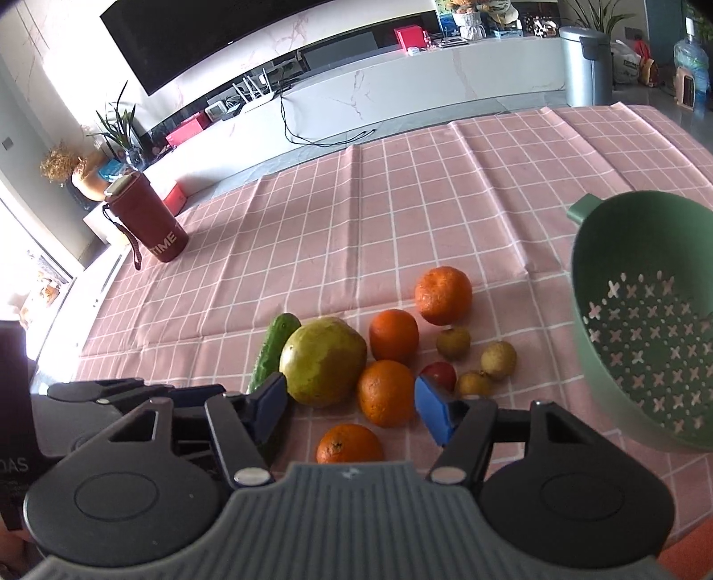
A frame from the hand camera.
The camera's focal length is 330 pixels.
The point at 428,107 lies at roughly 141.3 centimeters from the camera.
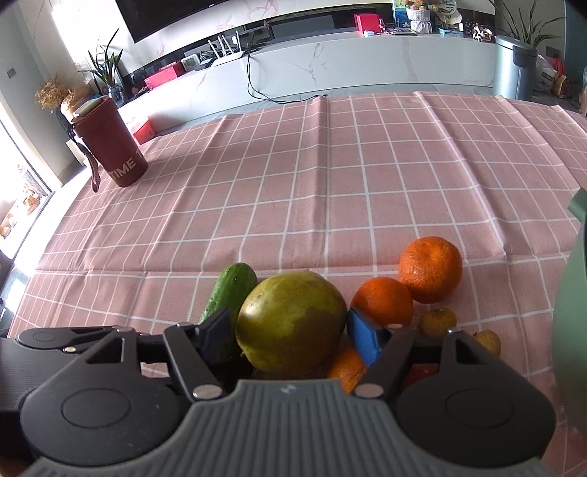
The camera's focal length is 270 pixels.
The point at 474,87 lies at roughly 113.9 centimeters from the camera.
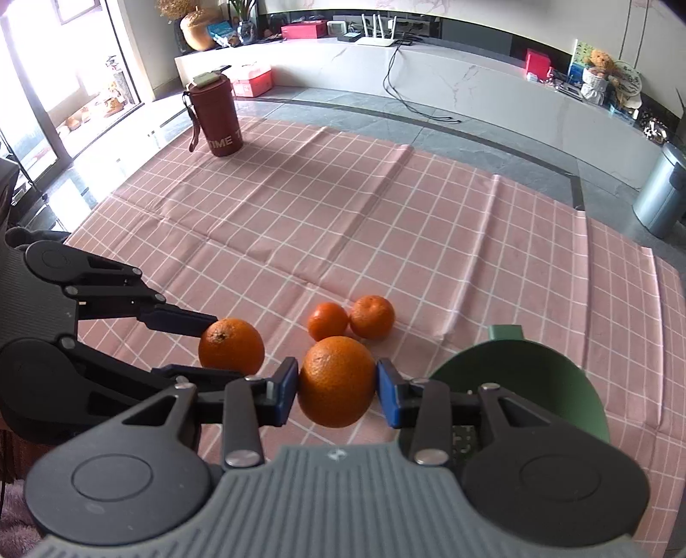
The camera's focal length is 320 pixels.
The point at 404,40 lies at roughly 131.8 centimeters from the camera.
